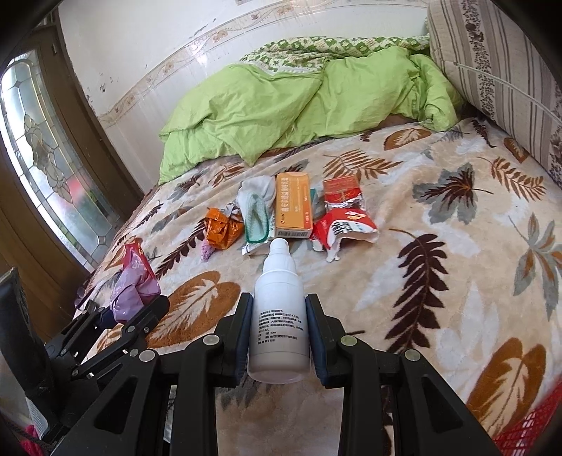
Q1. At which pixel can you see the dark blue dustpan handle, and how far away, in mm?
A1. This image doesn't seem to have a dark blue dustpan handle in it.

